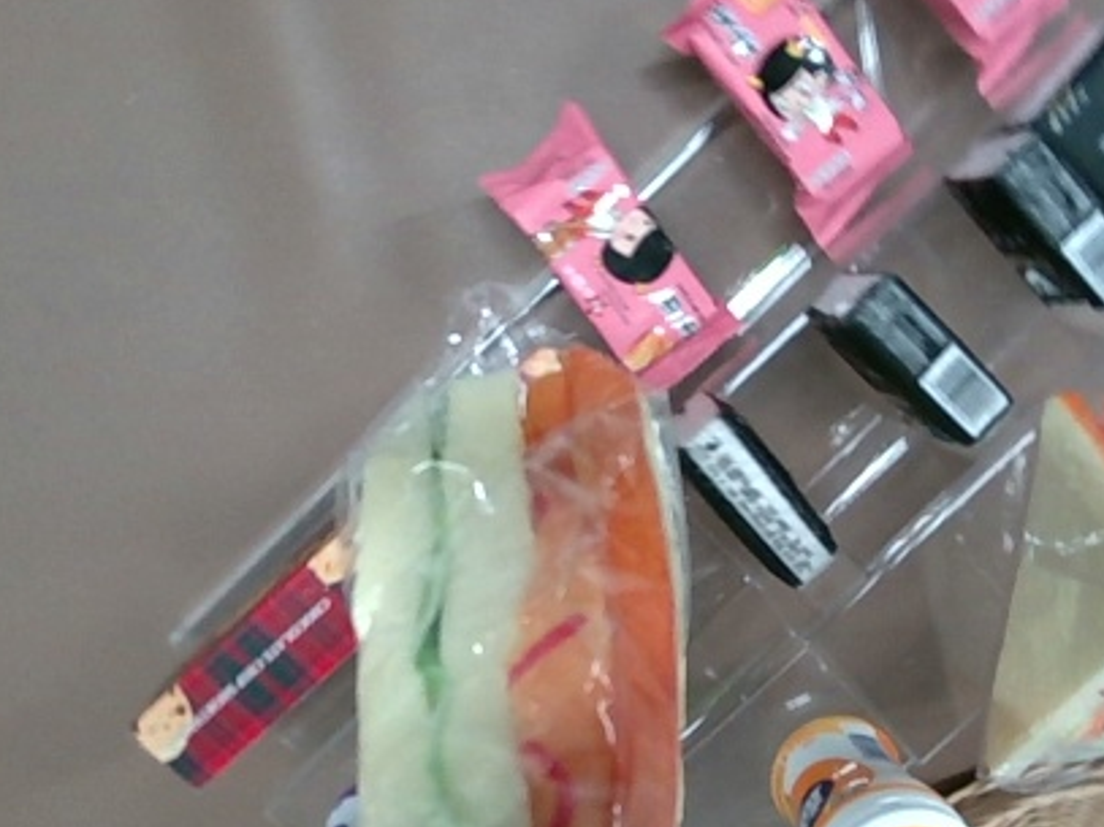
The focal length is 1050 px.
Any idea how wide one of the black boxes is?
Answer: 34 millimetres
Longest side of one of the black boxes — how long?
Answer: 83 millimetres
Which is at less depth: the black boxes or the sandwich?
Answer: the sandwich
Quick check: how far is the pink snack packets near (785, 55) from the sandwich near (519, 668)?
Answer: 385 millimetres
